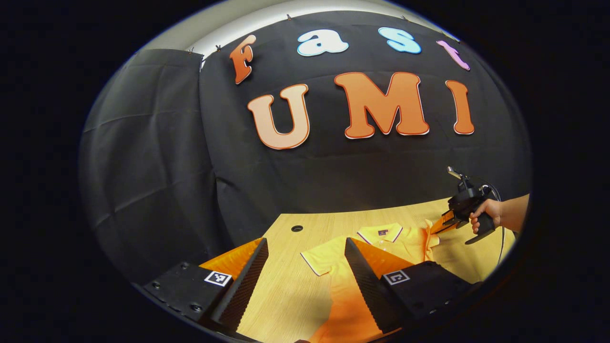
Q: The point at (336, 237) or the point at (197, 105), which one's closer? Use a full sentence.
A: Comparing how far the point at (197, 105) and the point at (336, 237) are from the camera, the nearer is the point at (336, 237).
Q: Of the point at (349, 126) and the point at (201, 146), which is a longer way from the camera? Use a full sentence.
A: Of the point at (349, 126) and the point at (201, 146), the more remote from the camera is the point at (201, 146).
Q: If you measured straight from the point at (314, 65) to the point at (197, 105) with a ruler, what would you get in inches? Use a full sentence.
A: distance from the point at (314, 65) to the point at (197, 105) is roughly 28.5 in
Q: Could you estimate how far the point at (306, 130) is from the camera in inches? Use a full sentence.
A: From where the picture was taken, the point at (306, 130) is about 24.9 in away.
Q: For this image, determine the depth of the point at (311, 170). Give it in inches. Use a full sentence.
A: Relative to the camera, the point at (311, 170) sits at a depth of 27.4 in.
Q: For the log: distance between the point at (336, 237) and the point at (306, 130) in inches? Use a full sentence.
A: distance from the point at (336, 237) to the point at (306, 130) is roughly 20.5 in
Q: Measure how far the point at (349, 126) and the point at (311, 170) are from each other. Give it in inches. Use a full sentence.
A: Taking depth into account, the point at (349, 126) and the point at (311, 170) are 11.0 in apart.
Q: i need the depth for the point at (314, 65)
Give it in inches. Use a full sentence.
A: The point at (314, 65) appears at a camera distance of 20.1 in.
